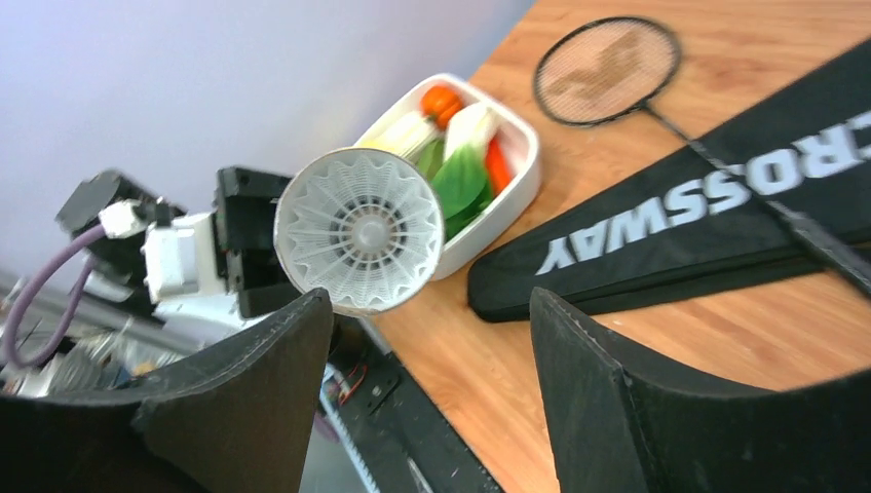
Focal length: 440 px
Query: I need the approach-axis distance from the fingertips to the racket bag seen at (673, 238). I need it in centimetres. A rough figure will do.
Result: Around 23 cm.
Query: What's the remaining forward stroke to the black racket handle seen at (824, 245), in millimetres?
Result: Around 161 mm.
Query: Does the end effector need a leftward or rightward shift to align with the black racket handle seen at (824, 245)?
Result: Right.
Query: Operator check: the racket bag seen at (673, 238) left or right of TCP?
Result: Right.
